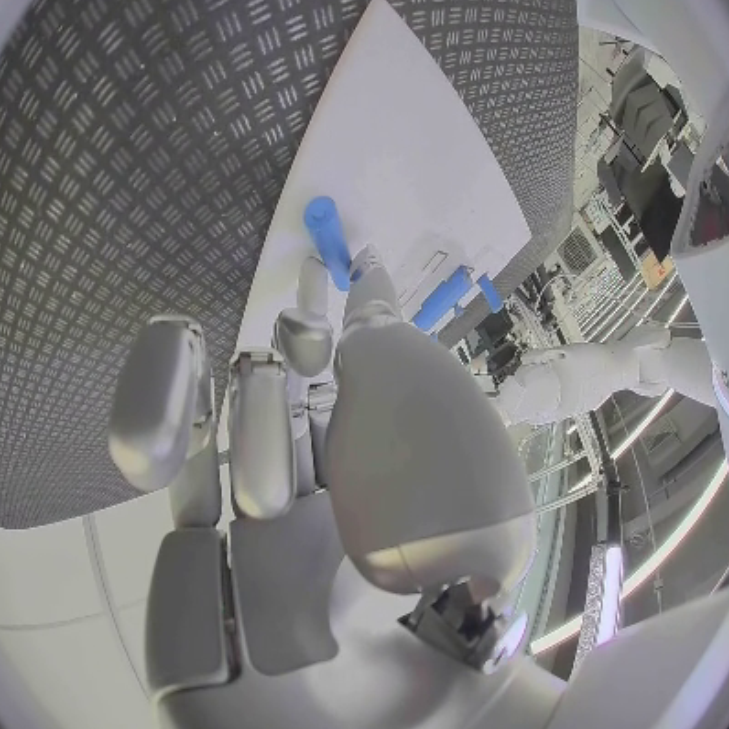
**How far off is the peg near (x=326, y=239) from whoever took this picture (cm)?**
10.3cm

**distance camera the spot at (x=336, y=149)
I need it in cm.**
8.1cm

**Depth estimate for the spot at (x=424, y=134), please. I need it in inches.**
3.7in

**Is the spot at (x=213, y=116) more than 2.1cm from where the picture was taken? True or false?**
True

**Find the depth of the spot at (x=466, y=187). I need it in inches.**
5.5in

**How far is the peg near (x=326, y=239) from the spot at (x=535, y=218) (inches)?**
12.2in

